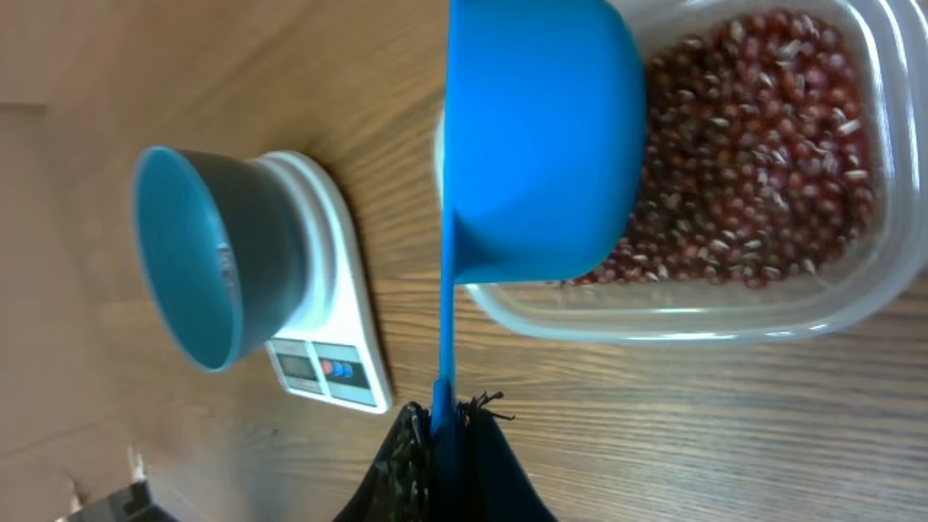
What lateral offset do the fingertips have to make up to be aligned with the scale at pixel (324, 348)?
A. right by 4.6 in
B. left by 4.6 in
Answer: B
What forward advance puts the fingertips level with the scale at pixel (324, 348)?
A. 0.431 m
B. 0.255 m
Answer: B
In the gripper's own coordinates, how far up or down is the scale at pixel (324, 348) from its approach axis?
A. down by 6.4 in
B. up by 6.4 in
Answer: A
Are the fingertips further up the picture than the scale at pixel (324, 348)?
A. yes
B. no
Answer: B
